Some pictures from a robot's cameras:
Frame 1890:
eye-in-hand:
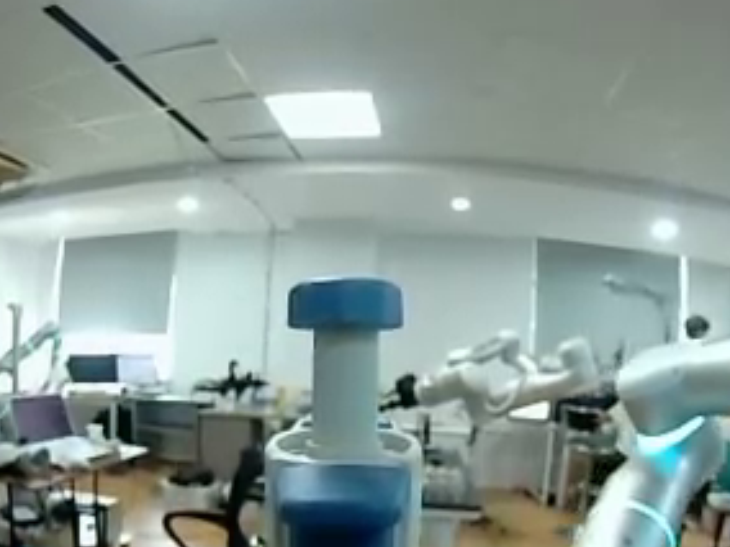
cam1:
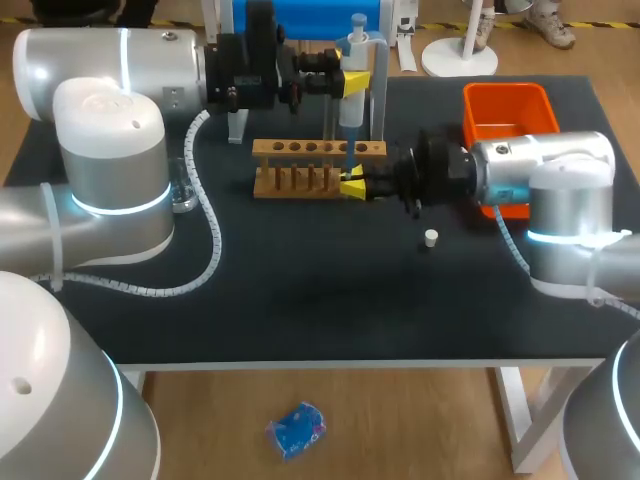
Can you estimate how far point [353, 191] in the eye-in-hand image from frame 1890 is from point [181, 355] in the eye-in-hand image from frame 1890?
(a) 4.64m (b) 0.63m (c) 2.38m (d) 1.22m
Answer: c
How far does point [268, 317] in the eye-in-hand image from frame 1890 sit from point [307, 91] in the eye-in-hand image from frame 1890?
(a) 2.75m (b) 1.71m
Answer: a
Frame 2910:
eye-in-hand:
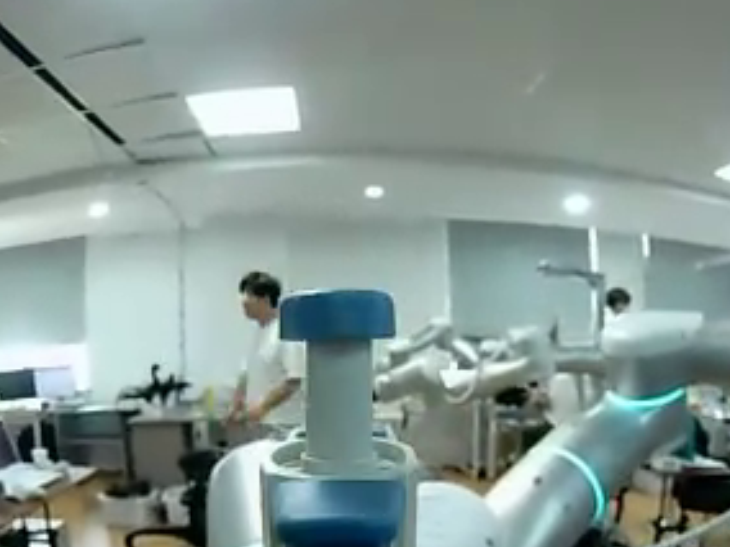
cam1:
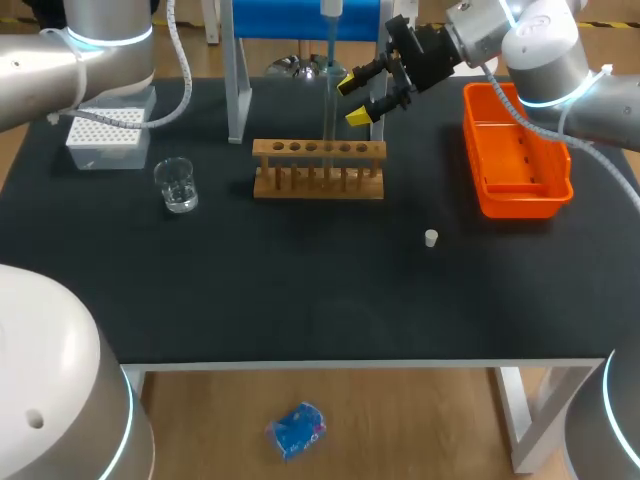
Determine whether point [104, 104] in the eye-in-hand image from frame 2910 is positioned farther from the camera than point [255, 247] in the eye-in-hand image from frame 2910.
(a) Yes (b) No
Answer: b
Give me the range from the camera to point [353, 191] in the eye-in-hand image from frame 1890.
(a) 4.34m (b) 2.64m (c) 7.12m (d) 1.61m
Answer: a
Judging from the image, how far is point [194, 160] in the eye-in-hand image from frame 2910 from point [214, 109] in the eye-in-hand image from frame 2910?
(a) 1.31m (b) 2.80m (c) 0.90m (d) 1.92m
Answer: c
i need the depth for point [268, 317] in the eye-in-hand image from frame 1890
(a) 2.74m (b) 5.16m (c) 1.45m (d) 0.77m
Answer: b
